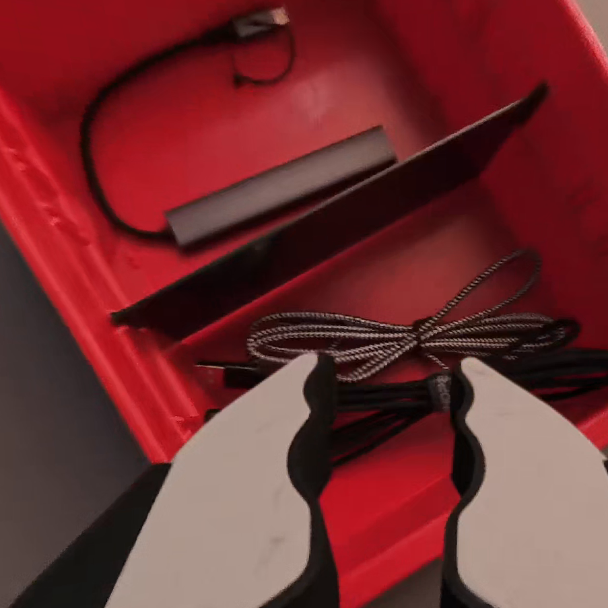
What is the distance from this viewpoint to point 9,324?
29.9 centimetres

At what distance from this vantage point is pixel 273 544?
0.07 metres

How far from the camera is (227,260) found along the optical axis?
21.7 cm

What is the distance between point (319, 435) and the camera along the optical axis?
0.10 metres

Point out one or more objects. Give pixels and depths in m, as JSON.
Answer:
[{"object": "black divider", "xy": [330, 215], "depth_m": 0.235}, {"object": "grey hub", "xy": [274, 187], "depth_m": 0.297}]

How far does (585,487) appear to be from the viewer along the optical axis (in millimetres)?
77

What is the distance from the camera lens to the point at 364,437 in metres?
0.27

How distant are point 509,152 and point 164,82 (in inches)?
7.09

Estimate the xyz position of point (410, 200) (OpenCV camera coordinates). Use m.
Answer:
(0.056, -0.049, 0.278)

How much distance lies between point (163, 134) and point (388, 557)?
23.9 centimetres

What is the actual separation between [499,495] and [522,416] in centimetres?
2.3

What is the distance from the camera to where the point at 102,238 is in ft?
0.91

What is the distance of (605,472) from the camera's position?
80 millimetres

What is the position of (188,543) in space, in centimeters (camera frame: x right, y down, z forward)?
(-1.6, 3.5, 7.7)
